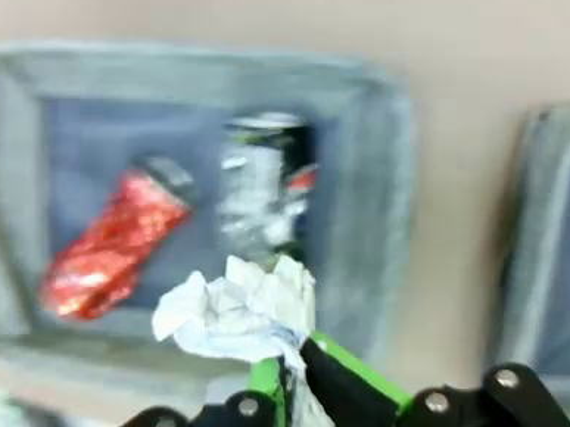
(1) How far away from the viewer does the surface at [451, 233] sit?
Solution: approx. 35.3 cm
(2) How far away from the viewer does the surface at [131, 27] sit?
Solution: approx. 34.7 cm
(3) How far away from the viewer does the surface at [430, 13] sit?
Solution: approx. 32.0 cm
